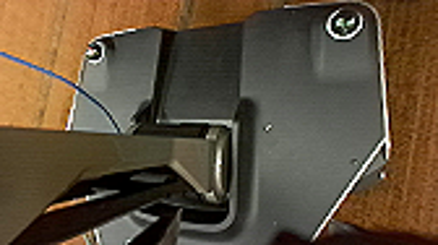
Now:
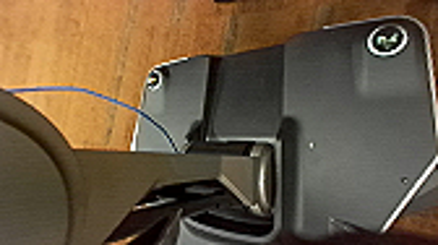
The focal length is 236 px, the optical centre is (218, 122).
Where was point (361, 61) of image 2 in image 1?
[319, 43]
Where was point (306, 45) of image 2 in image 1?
[266, 24]
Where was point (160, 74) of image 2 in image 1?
[103, 45]
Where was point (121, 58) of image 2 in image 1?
[56, 28]
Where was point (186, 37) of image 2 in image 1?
[136, 10]
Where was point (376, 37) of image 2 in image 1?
[335, 20]
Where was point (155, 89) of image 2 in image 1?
[96, 63]
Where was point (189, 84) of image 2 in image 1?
[137, 60]
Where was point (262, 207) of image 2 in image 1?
[217, 194]
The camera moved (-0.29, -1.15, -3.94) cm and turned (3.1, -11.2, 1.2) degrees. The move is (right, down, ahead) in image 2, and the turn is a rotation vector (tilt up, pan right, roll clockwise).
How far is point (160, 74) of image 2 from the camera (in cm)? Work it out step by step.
Same point in image 1: (103, 45)
Lens distortion: small
Corrected for the turn = (103, 45) rotated by (-3.1, 11.2, -1.2) degrees = (156, 66)
Shift in y = 66 - 74 = -8 px, too small to triangulate
Depth by eye ~ 64.6 cm
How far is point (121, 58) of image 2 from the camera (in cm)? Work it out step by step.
Same point in image 1: (56, 28)
Lens distortion: small
Corrected for the turn = (56, 28) rotated by (-3.1, 11.2, -1.2) degrees = (117, 54)
Shift in x = 117 - 121 = -4 px, too small to triangulate
Depth by eye ~ 119.5 cm
